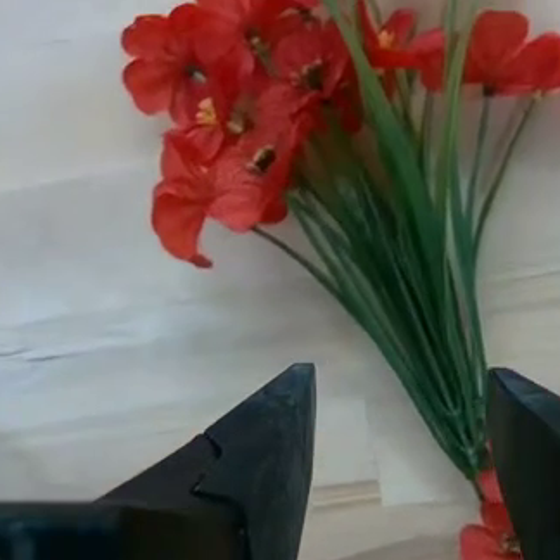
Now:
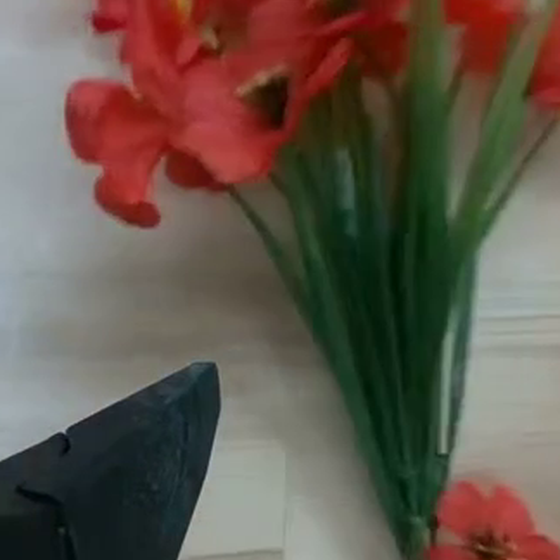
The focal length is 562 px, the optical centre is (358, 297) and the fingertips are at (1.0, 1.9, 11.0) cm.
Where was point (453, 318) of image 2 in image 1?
[459, 292]
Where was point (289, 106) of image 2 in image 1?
[274, 173]
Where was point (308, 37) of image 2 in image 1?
[287, 115]
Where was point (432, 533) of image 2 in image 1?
[480, 461]
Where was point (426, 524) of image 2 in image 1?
[475, 454]
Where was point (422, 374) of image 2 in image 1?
[443, 340]
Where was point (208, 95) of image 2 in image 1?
[228, 175]
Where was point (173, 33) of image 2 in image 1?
[192, 147]
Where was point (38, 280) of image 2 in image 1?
[178, 306]
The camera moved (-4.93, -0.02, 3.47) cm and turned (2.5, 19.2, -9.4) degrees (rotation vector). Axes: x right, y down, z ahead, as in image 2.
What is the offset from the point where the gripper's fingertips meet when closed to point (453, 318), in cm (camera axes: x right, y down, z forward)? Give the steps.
In image 1: (459, 292)
Lens distortion: small
With the camera's turn undone = (459, 292) rotated by (-2.5, -19.2, 9.4) degrees = (267, 318)
Disparity in x = 267 - 453 = -186 px
Pixels from centre = 267 - 358 = -91 px
Depth = (focal length * move right - pixels from centre * move ahead) / disparity = (562 * (-4.93) - (-91) * 3.47) / (-186) = (-2770.66 - (-315.77)) / (-186) = -2454.89 / (-186) = 13.2 cm
Right of the camera = (x - centre x) * depth / focal length = (453 - 358) * 13.2 / 562 = 2.2 cm
Down from the camera = (y - centre y) * depth / focal length = (318 - 297) * 13.2 / 562 = 0.5 cm
Offset = (right, down, depth) - fingertips = (2.2, 0.5, 13.2) - (1.0, 1.9, 11.0) = (1.2, -1.4, 2.2) cm
Between the fingers? no
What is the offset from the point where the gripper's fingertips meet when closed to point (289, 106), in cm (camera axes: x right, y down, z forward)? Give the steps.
In image 1: (274, 173)
Lens distortion: small
With the camera's turn undone = (274, 173) rotated by (-2.5, -19.2, 9.4) degrees = (89, 157)
Disparity in x = 89 - 289 = -200 px
Pixels from centre = 89 - 358 = -269 px
Depth = (focal length * move right - pixels from centre * move ahead) / disparity = (562 * (-4.93) - (-269) * 3.47) / (-200) = (-2770.66 - (-933.43)) / (-200) = -1837.23 / (-200) = 9.2 cm
Right of the camera = (x - centre x) * depth / focal length = (289 - 358) * 9.2 / 562 = -1.1 cm
Down from the camera = (y - centre y) * depth / focal length = (106 - 297) * 9.2 / 562 = -3.1 cm
Offset = (right, down, depth) - fingertips = (-1.1, -3.1, 9.2) - (1.0, 1.9, 11.0) = (-2.1, -5.0, -1.8) cm
Between the fingers? no
